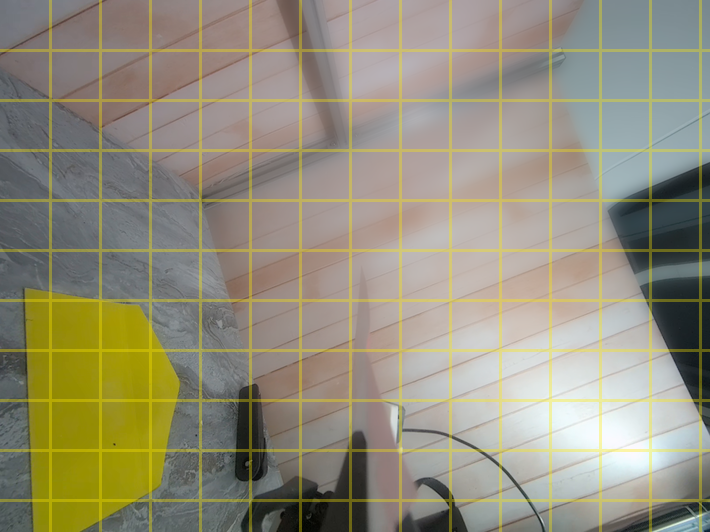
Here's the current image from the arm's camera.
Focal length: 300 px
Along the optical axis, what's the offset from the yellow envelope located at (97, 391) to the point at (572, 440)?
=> 0.336 m behind.
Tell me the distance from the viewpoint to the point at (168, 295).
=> Roughly 0.507 m from the viewpoint.
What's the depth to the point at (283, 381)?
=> 0.746 m, roughly.
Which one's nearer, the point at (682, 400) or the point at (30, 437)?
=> the point at (30, 437)
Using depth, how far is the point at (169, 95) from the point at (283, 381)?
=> 0.597 m
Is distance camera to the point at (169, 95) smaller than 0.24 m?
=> no
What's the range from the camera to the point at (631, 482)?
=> Its depth is about 0.651 m.
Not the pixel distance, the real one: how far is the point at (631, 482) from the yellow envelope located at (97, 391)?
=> Roughly 1.037 m in a straight line.
